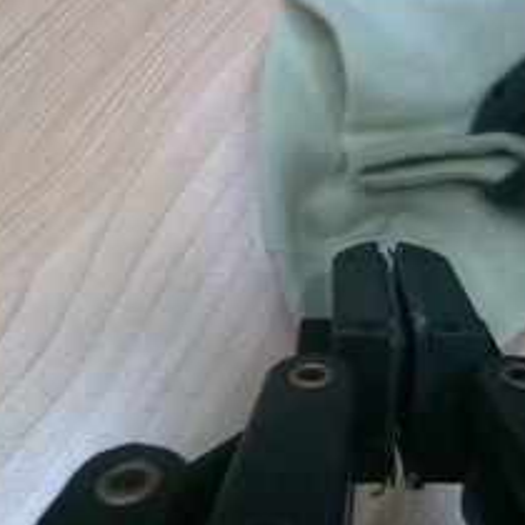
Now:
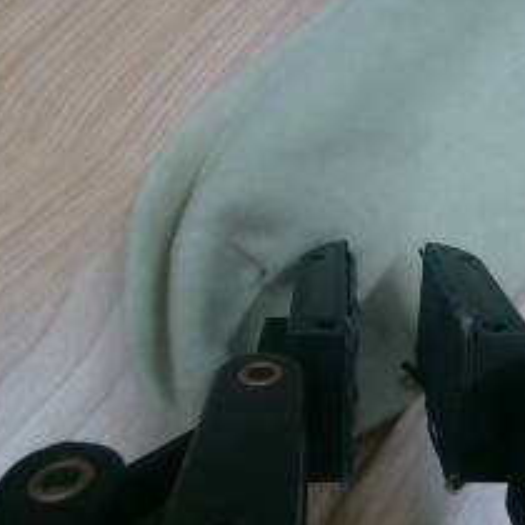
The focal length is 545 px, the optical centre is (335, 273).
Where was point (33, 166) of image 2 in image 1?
out of view
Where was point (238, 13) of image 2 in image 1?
[189, 18]
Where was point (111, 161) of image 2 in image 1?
[69, 163]
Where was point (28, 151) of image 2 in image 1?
out of view
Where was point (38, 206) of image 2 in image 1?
out of view
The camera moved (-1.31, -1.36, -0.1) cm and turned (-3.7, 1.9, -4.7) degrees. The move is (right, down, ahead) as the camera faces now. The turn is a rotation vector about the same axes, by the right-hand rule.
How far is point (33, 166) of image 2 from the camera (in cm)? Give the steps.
Match in image 1: out of view, so can't triangulate
Estimated depth ≈ 12.5 cm
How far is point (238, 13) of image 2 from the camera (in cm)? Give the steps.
Match in image 1: (189, 18)
Lens distortion: small
Corrected for the turn = (189, 18) rotated by (3.7, -1.9, 4.7) degrees = (188, -41)
Disparity in y = -41 - 13 = -54 px
Pixels from centre = -41 - 273 = -314 px
Depth = (focal length × move down - pixels from centre × move ahead) / disparity = (545 × (-1.36) - (-314) × (-0.1)) / (-54) = (-741.2 - 31.4) / (-54) = -772.6 / (-54) = 14.3 cm
